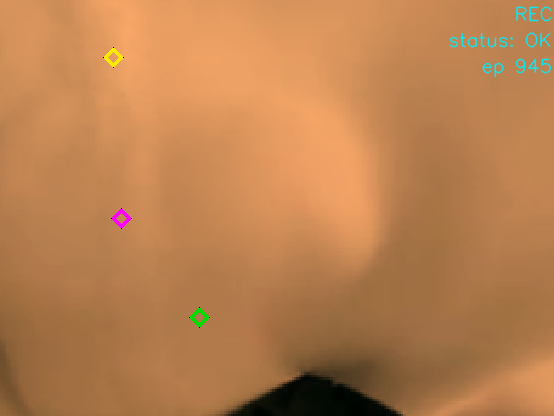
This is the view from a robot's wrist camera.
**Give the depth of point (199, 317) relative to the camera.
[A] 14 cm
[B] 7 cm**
[A] 14 cm

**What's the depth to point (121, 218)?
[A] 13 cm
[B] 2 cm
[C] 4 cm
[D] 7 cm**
[A] 13 cm

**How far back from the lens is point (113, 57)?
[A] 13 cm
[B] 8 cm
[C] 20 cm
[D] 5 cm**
[A] 13 cm

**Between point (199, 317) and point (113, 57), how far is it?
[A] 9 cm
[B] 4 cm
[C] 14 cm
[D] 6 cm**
[B] 4 cm

